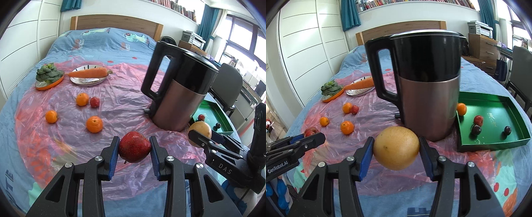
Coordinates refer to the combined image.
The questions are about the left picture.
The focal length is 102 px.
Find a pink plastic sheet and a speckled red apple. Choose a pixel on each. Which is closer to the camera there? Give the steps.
Pink plastic sheet: at (126, 100), depth ≈ 35.3 cm
Speckled red apple: at (134, 147), depth ≈ 9.7 cm
Compare the depths: 9.7 < 35.3
Closer: speckled red apple
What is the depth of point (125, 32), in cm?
102.1
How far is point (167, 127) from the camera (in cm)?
30.3
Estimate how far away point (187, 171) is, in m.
0.06
